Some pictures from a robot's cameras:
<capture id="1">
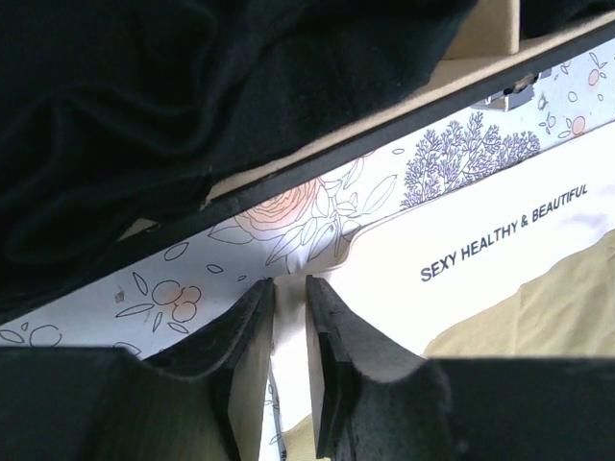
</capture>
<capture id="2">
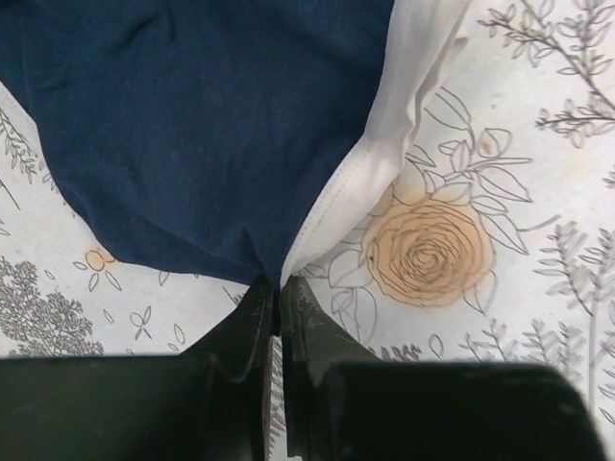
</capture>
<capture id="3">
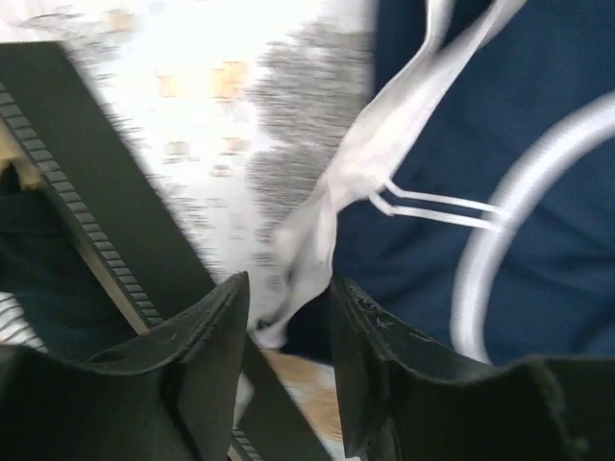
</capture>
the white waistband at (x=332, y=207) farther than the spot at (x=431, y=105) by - 2.5 centimeters
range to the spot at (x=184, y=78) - 16.8 centimeters
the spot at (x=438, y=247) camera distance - 15.9 centimeters
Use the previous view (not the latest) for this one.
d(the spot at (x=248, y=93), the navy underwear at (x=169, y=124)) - 3.1 centimeters
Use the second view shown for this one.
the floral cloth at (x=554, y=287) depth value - 13.5 centimeters
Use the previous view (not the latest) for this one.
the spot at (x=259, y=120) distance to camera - 13.2 centimeters
